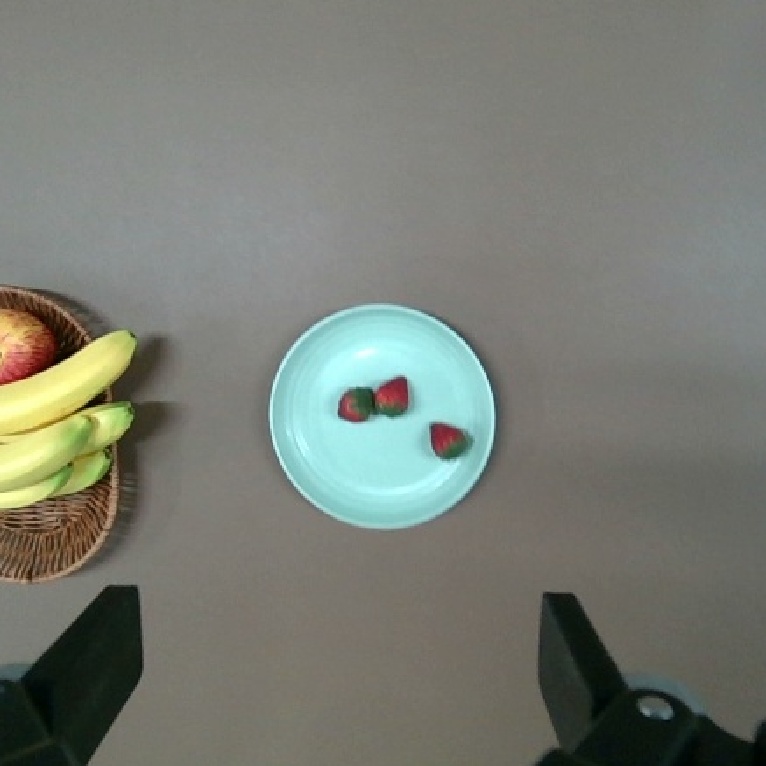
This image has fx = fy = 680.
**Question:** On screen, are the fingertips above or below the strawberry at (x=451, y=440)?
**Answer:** below

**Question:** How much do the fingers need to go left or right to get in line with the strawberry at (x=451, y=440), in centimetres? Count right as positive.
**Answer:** 6.7

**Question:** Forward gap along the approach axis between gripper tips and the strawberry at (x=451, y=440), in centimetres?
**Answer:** 41.6

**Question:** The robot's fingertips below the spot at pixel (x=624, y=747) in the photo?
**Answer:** no

